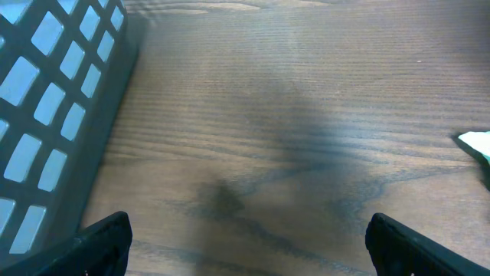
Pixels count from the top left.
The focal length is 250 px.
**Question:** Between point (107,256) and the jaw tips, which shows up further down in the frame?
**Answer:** point (107,256)

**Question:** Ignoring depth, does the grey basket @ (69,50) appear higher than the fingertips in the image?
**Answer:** yes

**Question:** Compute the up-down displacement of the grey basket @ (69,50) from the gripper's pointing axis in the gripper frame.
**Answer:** up by 52 mm

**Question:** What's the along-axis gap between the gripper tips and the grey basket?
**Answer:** 101 mm

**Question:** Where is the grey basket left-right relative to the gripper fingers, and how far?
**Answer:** left by 117 mm

